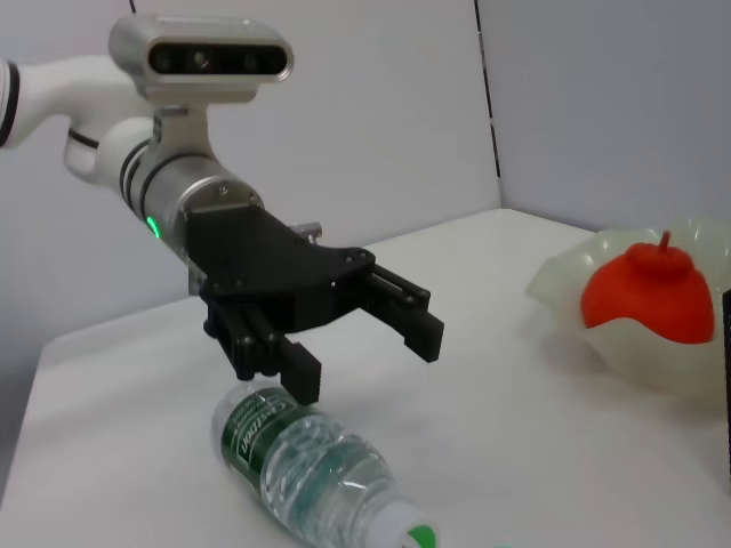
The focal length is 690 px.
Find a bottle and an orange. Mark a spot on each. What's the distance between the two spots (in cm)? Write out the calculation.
Bottle: pixel (308, 468), depth ≈ 35.4 cm
Orange: pixel (647, 297), depth ≈ 47.3 cm
Difference in the image plane ≈ 23.4 cm
Depth difference = 47.3 - 35.4 = 11.9 cm
Distance = √(difference in the image plane² + depth difference²) = √(23.4² + 11.9²) = 26.3 cm
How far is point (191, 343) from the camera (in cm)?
69.7
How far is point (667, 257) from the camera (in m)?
0.475
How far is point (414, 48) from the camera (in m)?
0.865
